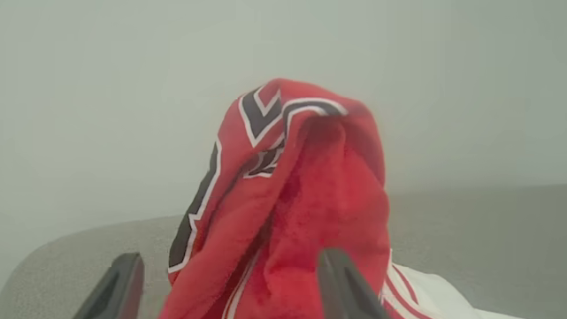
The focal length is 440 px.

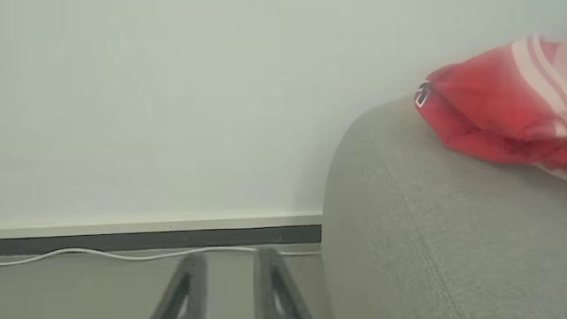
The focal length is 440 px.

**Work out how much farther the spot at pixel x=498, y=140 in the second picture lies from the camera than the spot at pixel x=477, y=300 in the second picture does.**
~8.9 cm

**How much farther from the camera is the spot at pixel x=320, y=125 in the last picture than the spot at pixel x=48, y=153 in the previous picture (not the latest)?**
25.3 cm

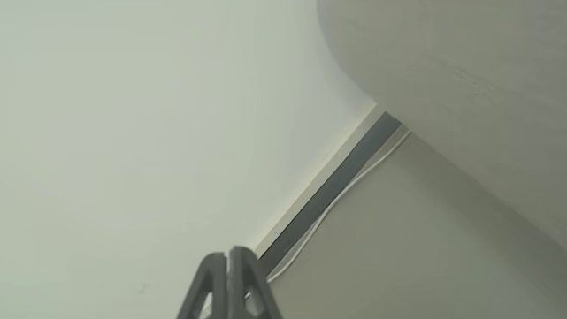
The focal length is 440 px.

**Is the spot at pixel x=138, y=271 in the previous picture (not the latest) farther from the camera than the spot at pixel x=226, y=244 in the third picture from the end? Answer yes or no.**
yes

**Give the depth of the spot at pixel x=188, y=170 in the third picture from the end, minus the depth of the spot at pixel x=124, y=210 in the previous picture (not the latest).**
-20.4 cm

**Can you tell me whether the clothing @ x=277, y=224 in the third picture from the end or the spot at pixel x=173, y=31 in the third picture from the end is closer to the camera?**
the clothing @ x=277, y=224 in the third picture from the end

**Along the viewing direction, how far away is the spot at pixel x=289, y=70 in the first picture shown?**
~61.6 cm

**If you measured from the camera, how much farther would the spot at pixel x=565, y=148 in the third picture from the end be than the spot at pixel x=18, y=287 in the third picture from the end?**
~70.0 cm

